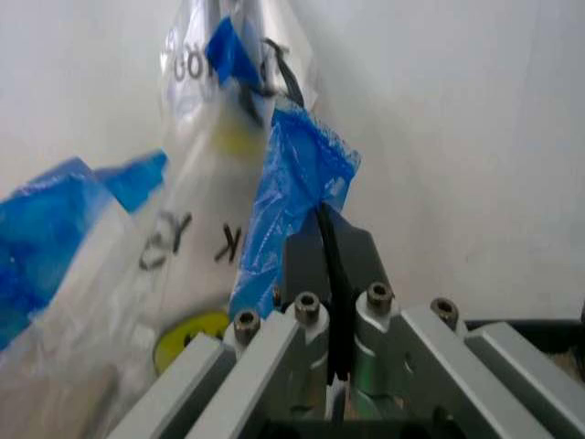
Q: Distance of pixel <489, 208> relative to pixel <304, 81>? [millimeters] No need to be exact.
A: roughly 345 millimetres
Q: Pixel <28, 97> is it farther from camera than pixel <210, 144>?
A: Yep.
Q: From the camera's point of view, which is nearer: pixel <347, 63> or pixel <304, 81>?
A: Pixel <304, 81> is nearer.
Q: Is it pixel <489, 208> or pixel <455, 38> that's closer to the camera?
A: Looks like pixel <455, 38>.
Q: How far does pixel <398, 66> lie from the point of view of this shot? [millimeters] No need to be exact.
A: 444 millimetres.
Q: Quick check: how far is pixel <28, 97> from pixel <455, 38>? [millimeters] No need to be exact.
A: Close to 783 millimetres.
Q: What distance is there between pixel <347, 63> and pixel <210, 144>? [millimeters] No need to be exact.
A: Roughly 235 millimetres in a straight line.
